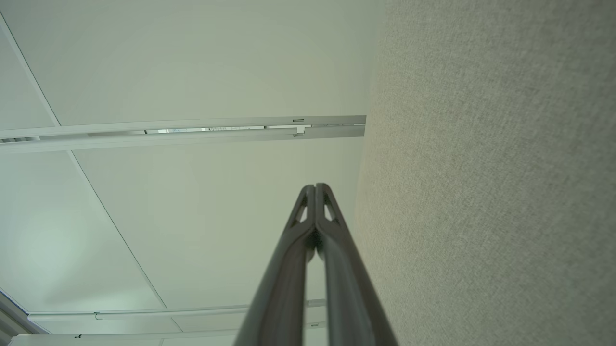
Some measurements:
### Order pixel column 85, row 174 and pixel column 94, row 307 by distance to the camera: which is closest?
Pixel column 85, row 174.

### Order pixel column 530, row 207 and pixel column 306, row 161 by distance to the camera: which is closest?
Pixel column 530, row 207.

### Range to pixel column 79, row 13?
About 564 mm.

